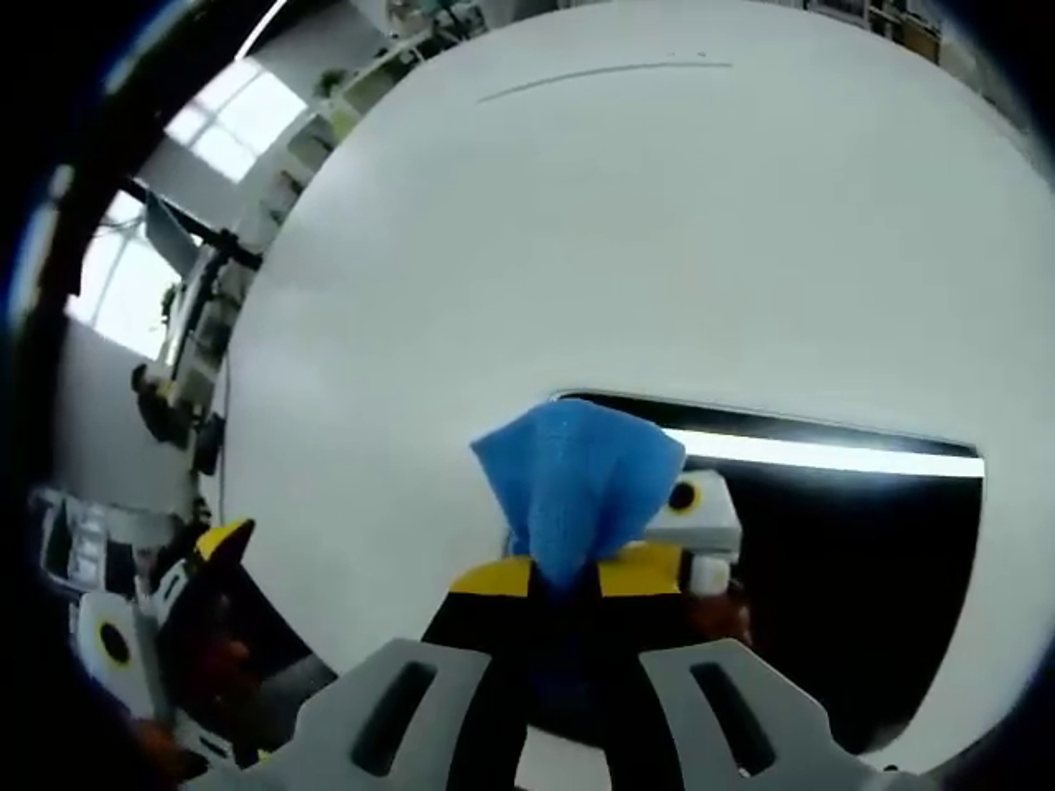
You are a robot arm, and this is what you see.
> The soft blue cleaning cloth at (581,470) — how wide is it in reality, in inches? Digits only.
2.3
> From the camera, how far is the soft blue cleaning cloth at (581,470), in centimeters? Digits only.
10.3
